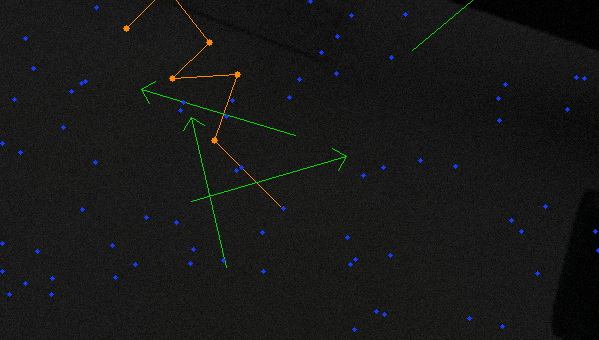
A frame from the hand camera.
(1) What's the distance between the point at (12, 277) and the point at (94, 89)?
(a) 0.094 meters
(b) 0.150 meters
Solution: b
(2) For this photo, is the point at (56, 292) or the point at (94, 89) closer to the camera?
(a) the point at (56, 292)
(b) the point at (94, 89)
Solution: a
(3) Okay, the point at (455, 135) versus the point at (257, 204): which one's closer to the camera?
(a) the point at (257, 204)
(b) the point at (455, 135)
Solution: a
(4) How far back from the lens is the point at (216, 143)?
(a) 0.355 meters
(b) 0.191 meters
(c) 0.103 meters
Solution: a
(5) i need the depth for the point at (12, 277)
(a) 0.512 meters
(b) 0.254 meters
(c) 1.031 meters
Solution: b
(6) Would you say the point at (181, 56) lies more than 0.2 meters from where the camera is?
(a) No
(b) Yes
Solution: b
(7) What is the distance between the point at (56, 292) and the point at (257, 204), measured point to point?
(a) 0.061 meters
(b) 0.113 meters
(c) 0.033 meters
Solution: b
